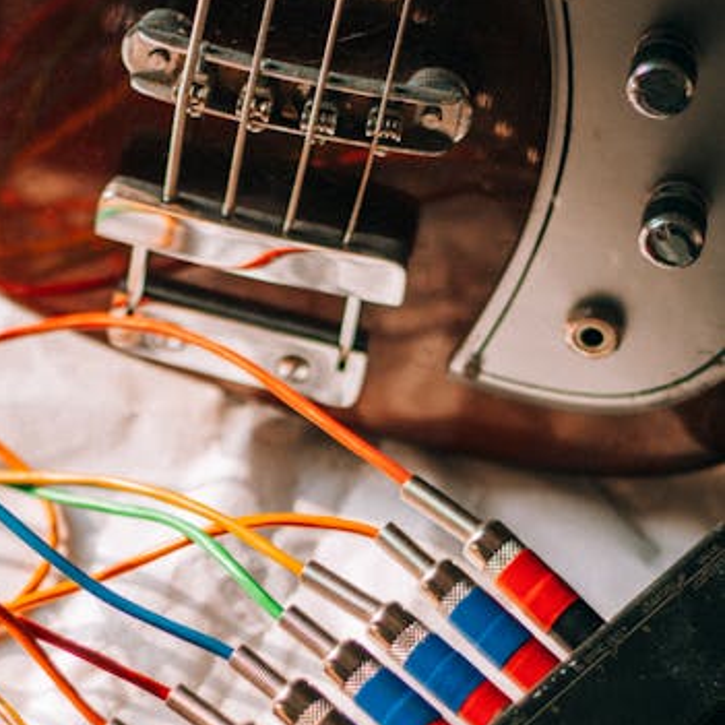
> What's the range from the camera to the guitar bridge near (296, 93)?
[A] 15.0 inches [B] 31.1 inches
B
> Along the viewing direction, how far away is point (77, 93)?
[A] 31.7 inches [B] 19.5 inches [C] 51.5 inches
A
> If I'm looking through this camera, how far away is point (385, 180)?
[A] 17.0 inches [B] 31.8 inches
B
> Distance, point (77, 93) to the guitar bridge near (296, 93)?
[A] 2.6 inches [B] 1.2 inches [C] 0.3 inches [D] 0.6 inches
A
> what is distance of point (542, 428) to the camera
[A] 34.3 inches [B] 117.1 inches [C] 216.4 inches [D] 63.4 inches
A
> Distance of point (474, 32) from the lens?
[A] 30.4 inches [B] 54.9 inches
A
